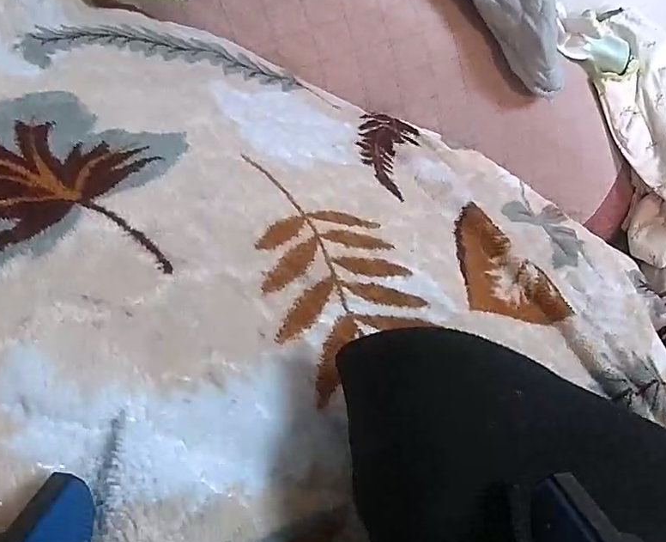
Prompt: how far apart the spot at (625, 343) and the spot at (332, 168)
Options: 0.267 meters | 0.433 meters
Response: 0.267 meters

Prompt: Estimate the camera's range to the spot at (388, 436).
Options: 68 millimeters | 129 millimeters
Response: 129 millimeters

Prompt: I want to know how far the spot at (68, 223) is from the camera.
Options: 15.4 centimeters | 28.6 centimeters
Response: 15.4 centimeters

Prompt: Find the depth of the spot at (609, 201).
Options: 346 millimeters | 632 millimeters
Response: 632 millimeters

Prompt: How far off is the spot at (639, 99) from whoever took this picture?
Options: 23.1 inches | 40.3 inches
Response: 23.1 inches

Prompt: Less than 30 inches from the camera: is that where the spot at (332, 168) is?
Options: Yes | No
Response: Yes

